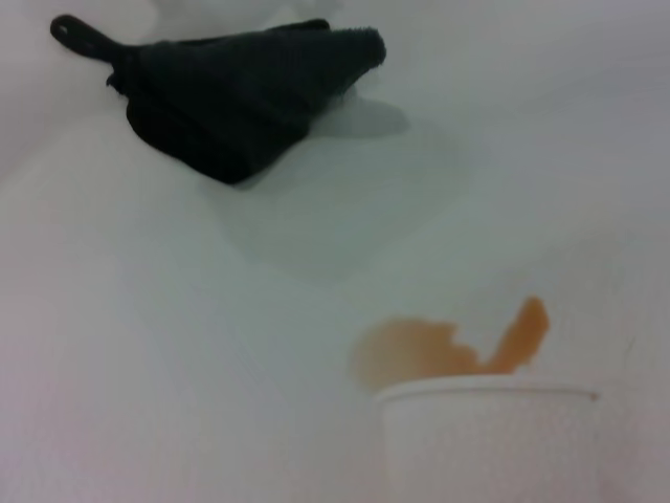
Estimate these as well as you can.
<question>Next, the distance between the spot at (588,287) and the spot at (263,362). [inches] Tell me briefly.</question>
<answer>Just about 5.3 inches.</answer>
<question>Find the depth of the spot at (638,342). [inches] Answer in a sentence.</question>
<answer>It's 9.8 inches away.</answer>
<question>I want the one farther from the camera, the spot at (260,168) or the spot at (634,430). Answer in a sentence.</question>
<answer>The spot at (260,168) sits farther back.</answer>
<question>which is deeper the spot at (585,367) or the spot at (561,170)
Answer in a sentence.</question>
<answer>That's the spot at (561,170).</answer>
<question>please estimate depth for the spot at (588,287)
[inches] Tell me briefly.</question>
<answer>10.3 inches, roughly.</answer>
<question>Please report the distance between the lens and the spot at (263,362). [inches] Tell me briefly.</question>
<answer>Approximately 9.7 inches.</answer>
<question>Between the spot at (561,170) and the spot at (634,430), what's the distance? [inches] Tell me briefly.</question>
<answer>Estimated: 4.6 inches.</answer>
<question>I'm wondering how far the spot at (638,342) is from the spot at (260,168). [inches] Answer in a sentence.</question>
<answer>I get 6.8 inches.</answer>
